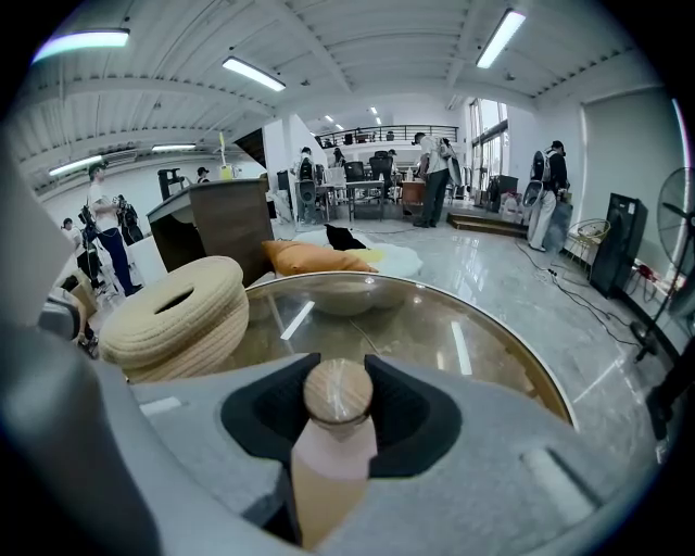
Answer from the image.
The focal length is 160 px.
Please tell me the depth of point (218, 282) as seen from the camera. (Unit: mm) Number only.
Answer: 172
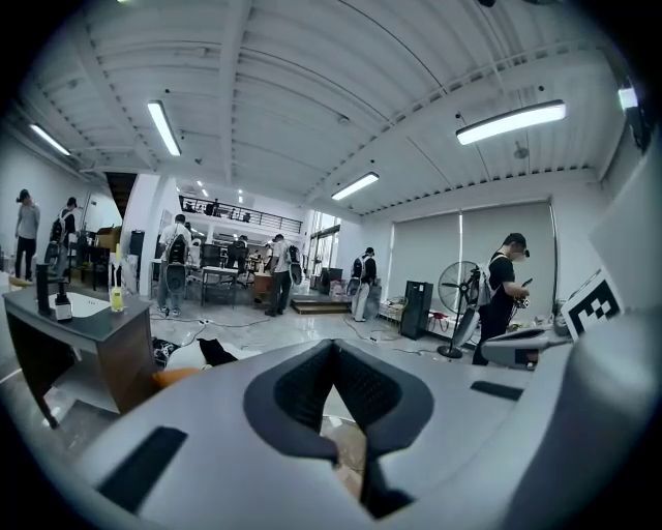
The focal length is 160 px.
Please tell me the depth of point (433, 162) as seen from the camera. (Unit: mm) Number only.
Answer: 1874
